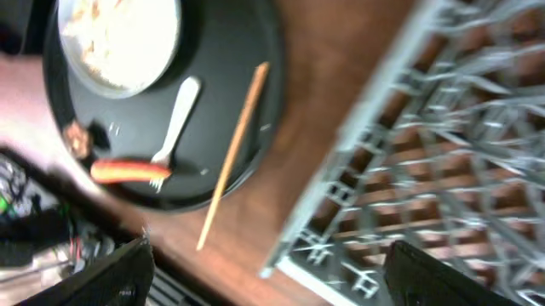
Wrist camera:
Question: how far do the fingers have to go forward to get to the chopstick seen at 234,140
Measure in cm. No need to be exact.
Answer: Approximately 23 centimetres

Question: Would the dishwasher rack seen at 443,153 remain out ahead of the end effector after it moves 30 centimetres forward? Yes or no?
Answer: No

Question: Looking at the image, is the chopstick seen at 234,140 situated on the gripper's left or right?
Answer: Left

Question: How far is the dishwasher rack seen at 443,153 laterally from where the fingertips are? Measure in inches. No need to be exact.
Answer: 7 inches right

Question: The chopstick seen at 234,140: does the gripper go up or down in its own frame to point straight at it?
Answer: Down

